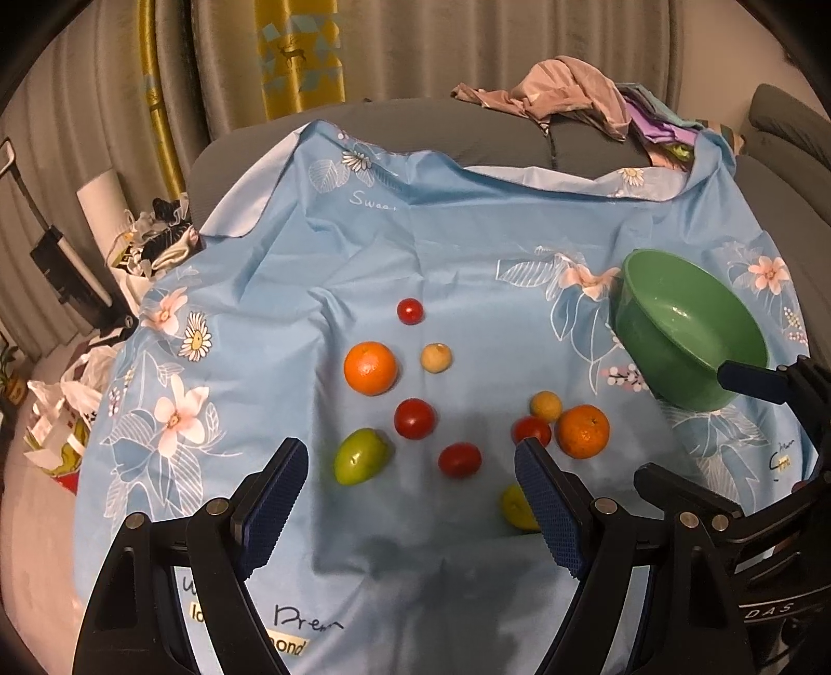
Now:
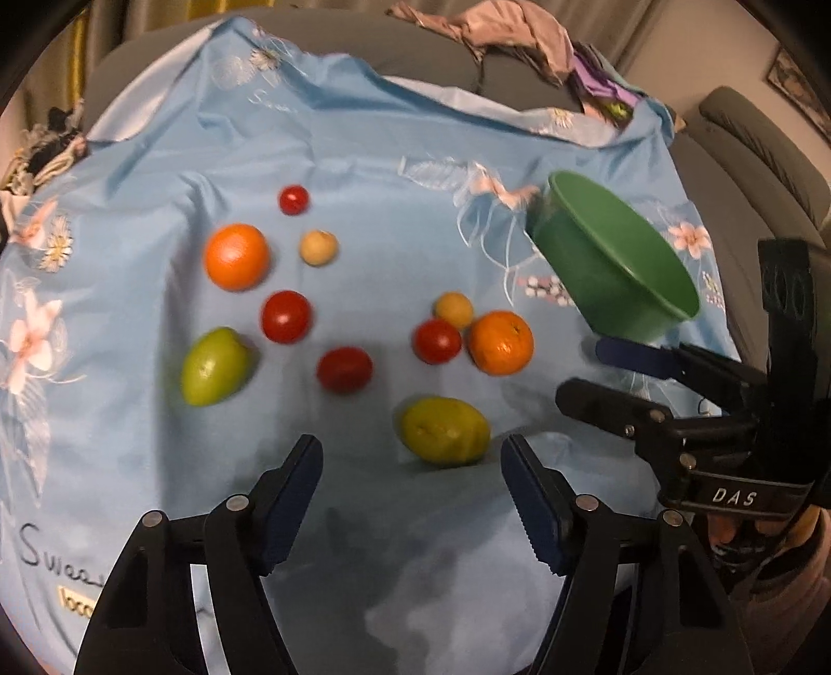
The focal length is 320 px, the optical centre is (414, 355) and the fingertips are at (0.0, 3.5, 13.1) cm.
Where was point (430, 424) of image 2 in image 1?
[520, 501]
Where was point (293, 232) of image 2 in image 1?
[413, 343]
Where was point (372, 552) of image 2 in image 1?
[476, 597]
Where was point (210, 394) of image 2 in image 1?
[358, 477]
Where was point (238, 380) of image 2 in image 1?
[378, 467]
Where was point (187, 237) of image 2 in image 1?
[325, 350]
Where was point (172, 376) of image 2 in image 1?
[326, 462]
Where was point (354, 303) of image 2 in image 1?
[466, 404]
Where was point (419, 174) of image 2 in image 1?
[513, 276]
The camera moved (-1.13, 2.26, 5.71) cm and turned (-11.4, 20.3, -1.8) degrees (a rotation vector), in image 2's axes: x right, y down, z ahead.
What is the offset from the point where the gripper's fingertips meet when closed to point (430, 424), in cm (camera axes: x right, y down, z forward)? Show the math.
Match in image 1: (520, 501)
Lens distortion: too large to triangulate
Depth: about 15.0 cm
Right of the camera = (x - centre x) * depth / focal length = (430 - 414) * 15.0 / 320 = 0.8 cm
Down from the camera = (y - centre y) * depth / focal length = (424 - 355) * 15.0 / 320 = 3.2 cm
Offset = (right, down, depth) - fingertips = (0.8, 3.2, 15.0) - (0.0, 3.5, 13.1) = (0.8, -0.3, 1.9) cm
Between the fingers? no
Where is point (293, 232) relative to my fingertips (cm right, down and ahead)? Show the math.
Match in image 1: (413, 343)
Lens distortion: too large to triangulate
Depth: about 22.9 cm
Right of the camera: about -9.6 cm
Down from the camera: about -9.8 cm
Offset = (right, down, depth) - fingertips = (-9.6, -9.8, 22.9) - (0.0, 3.5, 13.1) = (-9.6, -13.3, 9.8) cm
Between the fingers? no
